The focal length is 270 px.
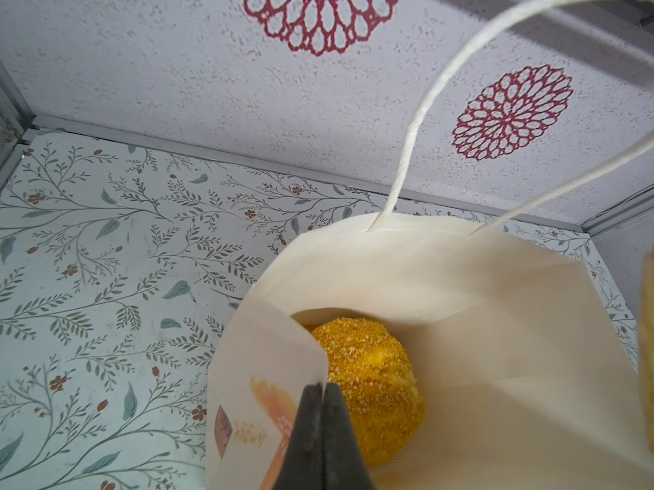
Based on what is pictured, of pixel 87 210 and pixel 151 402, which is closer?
pixel 151 402

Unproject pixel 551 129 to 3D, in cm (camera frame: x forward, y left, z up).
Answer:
(48.7, -39.5, 19.0)

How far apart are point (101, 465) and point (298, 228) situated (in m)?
0.328

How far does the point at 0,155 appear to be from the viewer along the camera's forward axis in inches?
14.74

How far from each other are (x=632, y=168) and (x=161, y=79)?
886 mm

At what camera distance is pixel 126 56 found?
349 millimetres

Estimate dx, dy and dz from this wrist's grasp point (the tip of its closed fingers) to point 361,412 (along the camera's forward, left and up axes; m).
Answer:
(0.086, -0.025, -0.053)

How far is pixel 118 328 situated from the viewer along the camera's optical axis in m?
0.303

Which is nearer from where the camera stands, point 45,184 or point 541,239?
point 45,184

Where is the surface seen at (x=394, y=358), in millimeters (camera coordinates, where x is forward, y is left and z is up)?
(204, -49, -79)

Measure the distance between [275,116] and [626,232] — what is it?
0.863 metres

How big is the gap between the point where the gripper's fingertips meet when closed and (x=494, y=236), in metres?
0.139

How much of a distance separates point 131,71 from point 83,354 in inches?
13.34

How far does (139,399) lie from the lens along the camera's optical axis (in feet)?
0.922

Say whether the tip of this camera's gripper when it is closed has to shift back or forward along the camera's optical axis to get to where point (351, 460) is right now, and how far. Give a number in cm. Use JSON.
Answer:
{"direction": "back", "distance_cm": 3.1}

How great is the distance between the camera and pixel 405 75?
0.393 metres

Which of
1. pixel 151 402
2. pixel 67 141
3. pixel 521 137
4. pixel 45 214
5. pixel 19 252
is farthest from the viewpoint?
pixel 521 137

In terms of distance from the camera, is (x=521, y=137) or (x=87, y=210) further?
(x=521, y=137)

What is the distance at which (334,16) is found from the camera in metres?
0.328

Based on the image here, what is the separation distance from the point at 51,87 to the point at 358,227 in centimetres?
51.1

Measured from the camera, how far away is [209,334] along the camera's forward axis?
328mm

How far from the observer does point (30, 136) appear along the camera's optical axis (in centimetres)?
37.6

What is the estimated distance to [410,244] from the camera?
0.545 feet

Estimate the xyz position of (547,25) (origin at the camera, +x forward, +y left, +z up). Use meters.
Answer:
(0.348, -0.278, 0.260)

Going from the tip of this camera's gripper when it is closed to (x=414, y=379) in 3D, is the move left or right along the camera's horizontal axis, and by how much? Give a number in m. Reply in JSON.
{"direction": "right", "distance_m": 0.068}

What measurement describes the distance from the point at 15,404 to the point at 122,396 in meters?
0.087

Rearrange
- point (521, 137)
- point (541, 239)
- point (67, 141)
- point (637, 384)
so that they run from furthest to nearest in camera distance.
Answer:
1. point (541, 239)
2. point (521, 137)
3. point (67, 141)
4. point (637, 384)
